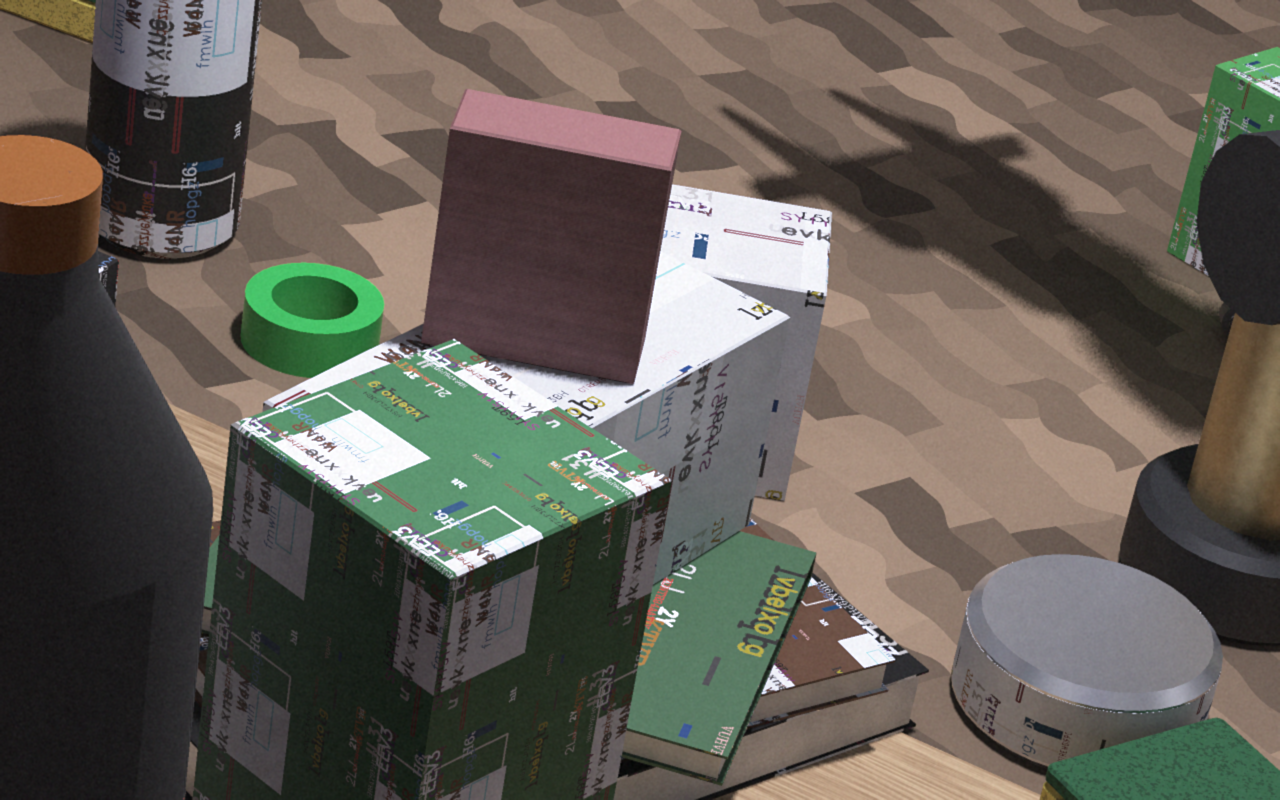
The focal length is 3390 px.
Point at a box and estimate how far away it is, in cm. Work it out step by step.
Location: (549, 235)
Edges: (523, 362), (571, 109)
Span in the image = √((571 − 523)² + (362 − 109)²) = 258 px
True span ≈ 7.7 cm
Depth = focal length × true span ÷ span in the image = 3390 × 7.7 ÷ 258 = 101.2 cm
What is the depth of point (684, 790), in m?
1.044
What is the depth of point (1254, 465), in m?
1.156
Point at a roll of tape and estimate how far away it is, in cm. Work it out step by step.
Location: (309, 317)
Edges: (243, 312), (380, 329)
Span in the image = √((380 − 243)² + (329 − 312)²) = 138 px
True span ≈ 5.0 cm
Depth = focal length × true span ÷ span in the image = 3390 × 5.0 ÷ 138 = 122.8 cm
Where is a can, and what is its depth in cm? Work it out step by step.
Location: (1081, 657)
Edges: (953, 689), (1200, 612)
Span in the image = √((1200 − 953)² + (689 − 612)²) = 259 px
True span ≈ 8.7 cm
Depth = focal length × true span ÷ span in the image = 3390 × 8.7 ÷ 259 = 113.9 cm
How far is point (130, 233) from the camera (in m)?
1.278
